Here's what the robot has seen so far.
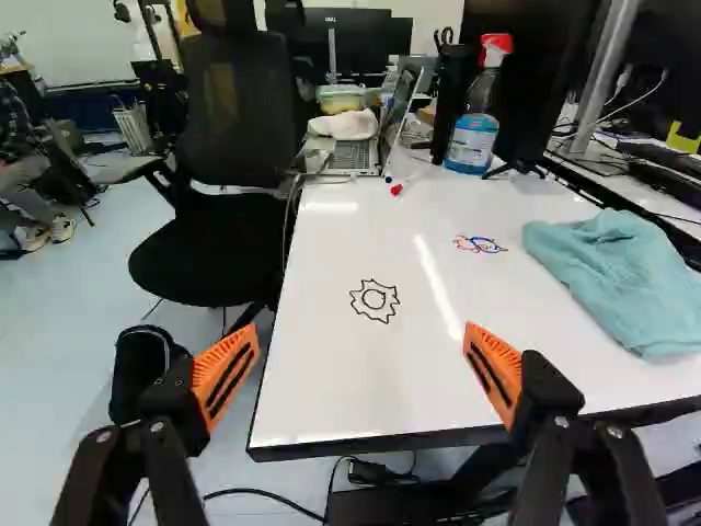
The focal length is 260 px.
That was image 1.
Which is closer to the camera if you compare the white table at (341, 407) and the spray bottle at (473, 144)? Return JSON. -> {"value": "white table"}
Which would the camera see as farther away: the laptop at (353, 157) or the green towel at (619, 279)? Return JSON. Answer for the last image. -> {"value": "laptop"}
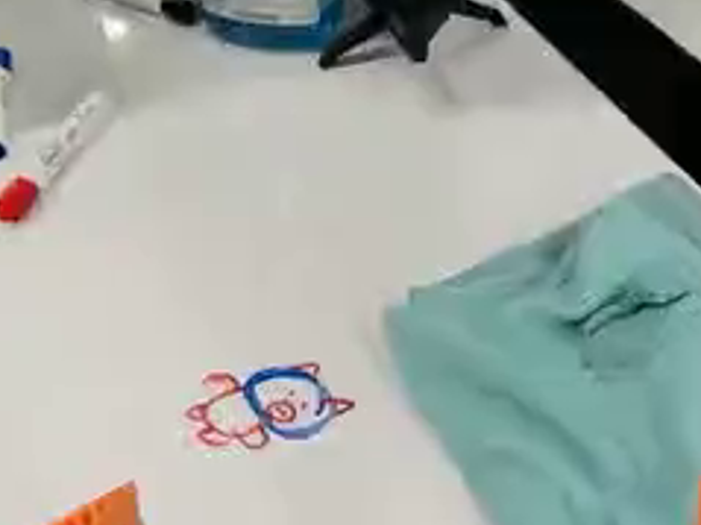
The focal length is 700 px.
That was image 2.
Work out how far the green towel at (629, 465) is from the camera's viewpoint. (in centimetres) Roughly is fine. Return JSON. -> {"value_cm": 31}
